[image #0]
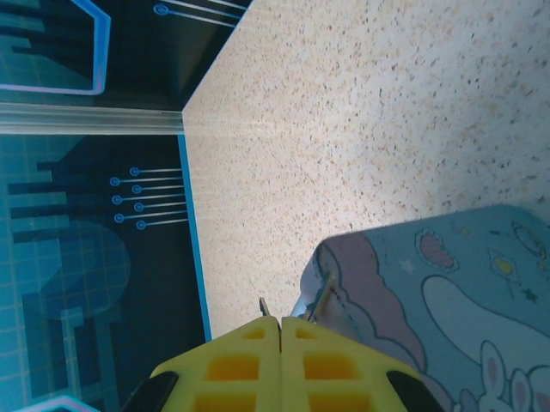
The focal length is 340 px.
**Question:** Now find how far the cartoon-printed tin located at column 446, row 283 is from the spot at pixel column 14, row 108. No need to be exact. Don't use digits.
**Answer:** seven hundred eleven millimetres

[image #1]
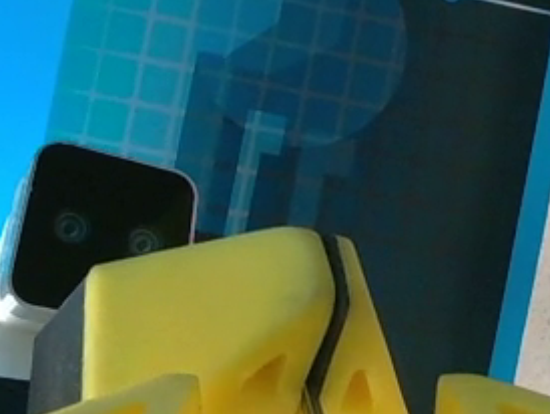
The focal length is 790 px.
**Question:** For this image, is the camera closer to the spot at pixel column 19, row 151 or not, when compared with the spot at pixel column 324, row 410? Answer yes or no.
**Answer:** no

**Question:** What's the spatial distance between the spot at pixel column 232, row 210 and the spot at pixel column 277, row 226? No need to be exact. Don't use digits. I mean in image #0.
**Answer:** one hundred twenty-eight millimetres

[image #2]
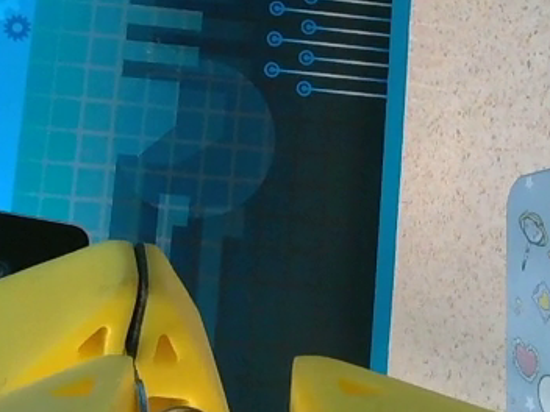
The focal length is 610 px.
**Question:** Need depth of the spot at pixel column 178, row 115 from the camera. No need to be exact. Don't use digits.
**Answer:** six hundred eighty-three millimetres

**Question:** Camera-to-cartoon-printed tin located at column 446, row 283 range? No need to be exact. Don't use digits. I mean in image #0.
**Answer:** one hundred twenty millimetres

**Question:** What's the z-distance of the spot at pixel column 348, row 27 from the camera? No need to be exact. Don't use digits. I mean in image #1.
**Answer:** six hundred sixty-six millimetres

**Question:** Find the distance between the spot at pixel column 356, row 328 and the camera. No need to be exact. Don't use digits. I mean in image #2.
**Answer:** seven hundred fifteen millimetres

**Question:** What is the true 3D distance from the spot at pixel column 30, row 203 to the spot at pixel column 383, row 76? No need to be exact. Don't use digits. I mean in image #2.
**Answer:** four hundred thirty millimetres

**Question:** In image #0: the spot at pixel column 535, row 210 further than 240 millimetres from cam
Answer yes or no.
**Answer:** no

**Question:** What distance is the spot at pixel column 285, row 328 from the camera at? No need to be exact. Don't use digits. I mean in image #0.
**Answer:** eighty-two millimetres

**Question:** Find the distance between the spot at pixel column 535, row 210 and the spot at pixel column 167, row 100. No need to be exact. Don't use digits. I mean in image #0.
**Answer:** six hundred thirty-six millimetres

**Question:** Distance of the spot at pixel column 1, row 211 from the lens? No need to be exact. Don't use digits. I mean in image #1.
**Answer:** six hundred sixty-three millimetres

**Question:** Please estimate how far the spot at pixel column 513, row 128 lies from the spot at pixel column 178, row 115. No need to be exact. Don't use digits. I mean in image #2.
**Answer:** three hundred sixty-nine millimetres

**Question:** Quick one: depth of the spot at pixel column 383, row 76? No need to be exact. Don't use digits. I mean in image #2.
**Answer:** seven hundred twenty-six millimetres

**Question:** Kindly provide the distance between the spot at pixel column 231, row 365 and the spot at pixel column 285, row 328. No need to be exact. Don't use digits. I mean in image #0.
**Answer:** sixteen millimetres

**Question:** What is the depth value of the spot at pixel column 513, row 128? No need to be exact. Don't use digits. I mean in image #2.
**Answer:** four hundred thirty-nine millimetres

